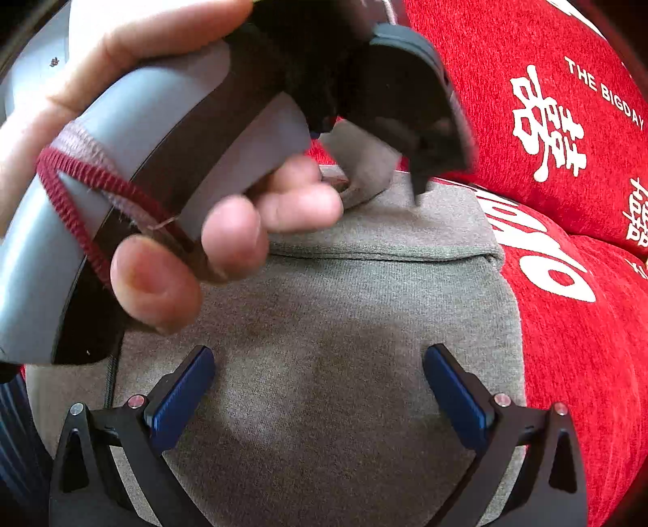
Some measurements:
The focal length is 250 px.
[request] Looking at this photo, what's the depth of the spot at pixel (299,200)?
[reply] 6.7 cm
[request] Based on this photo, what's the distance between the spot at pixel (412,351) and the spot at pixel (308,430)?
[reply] 6.1 cm
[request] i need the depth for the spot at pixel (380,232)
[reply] 17.3 cm
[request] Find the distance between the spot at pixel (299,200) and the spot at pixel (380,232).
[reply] 11.8 cm
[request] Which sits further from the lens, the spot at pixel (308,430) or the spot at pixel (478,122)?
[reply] the spot at pixel (478,122)
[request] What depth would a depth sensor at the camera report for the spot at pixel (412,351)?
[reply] 11.0 cm
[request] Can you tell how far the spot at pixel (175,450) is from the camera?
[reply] 7.6 cm
